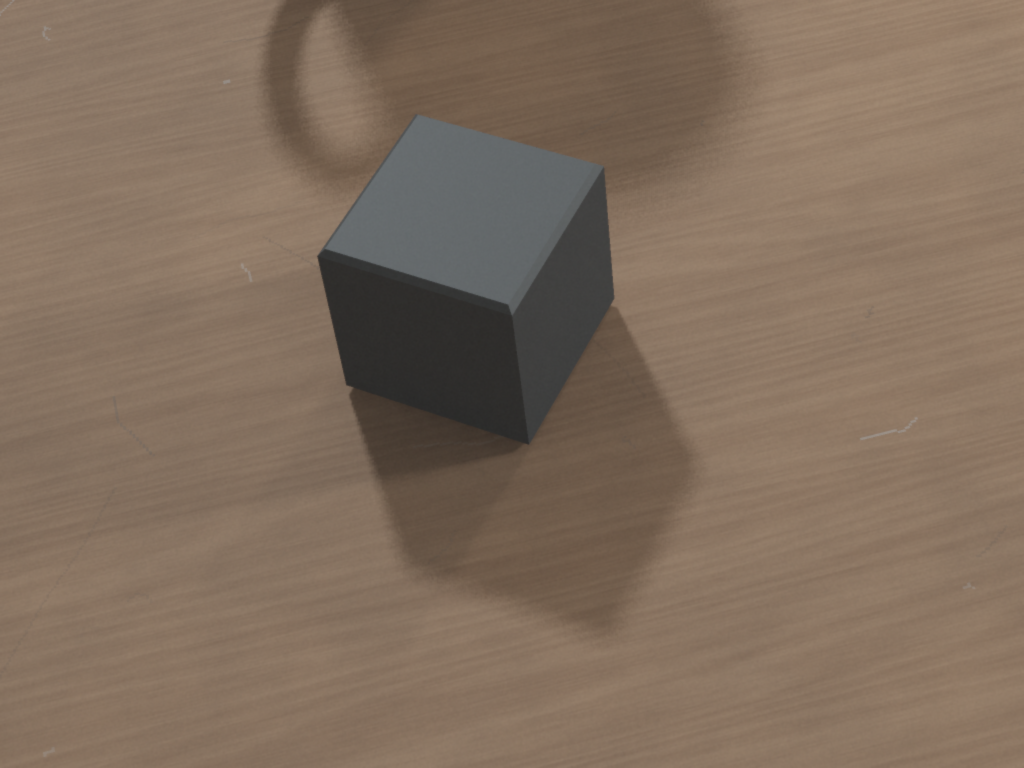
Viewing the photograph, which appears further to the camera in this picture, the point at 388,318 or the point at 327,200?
the point at 327,200

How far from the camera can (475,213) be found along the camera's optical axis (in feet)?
1.649

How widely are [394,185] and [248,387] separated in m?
0.065

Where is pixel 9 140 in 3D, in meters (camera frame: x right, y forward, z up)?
(-0.133, 0.601, 0.064)

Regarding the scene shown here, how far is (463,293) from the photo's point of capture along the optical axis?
48.8cm

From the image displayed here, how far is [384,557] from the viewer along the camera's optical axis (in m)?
0.504

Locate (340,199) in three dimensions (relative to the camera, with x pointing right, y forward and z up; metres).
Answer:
(-0.044, 0.576, 0.047)

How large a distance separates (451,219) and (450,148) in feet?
0.073

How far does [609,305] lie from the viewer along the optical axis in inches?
21.38

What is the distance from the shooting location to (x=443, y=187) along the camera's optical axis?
50.9 cm

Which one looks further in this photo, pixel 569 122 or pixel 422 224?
pixel 569 122

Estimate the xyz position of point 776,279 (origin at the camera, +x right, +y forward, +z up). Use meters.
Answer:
(0.064, 0.547, 0.025)

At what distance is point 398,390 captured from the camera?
52.7 centimetres

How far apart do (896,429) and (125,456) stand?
0.584ft

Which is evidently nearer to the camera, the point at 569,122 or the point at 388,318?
the point at 388,318

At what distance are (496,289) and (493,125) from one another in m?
0.111

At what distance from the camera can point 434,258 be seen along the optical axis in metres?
0.495

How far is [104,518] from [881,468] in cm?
17.6

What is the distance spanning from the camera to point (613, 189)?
1.871 ft

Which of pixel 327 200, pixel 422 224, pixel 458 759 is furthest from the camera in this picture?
pixel 327 200

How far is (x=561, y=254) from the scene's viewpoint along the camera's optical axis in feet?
1.646

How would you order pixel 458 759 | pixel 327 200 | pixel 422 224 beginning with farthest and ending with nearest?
pixel 327 200, pixel 422 224, pixel 458 759

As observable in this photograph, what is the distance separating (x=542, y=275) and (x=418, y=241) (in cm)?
2.9
